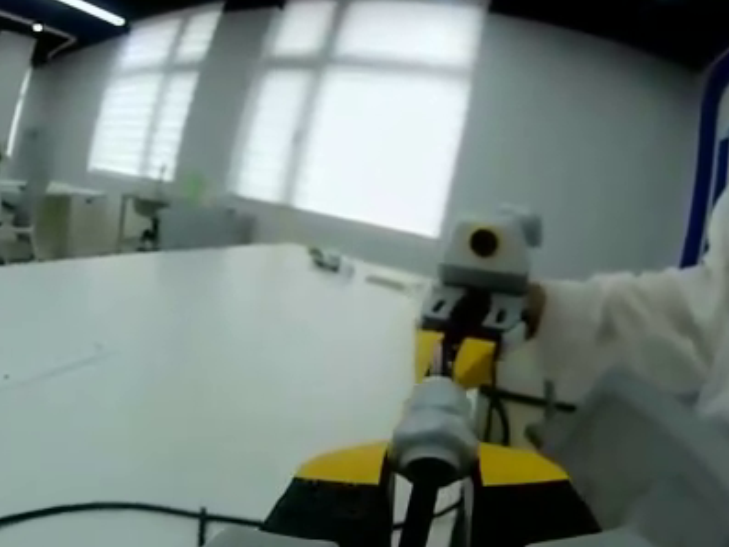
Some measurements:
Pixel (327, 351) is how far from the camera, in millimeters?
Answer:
805
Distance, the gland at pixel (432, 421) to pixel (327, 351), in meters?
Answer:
0.726
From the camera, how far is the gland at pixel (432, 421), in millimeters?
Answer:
97
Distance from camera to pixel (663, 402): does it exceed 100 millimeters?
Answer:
yep
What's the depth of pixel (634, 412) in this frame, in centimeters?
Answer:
21.6
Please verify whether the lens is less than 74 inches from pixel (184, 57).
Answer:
nope
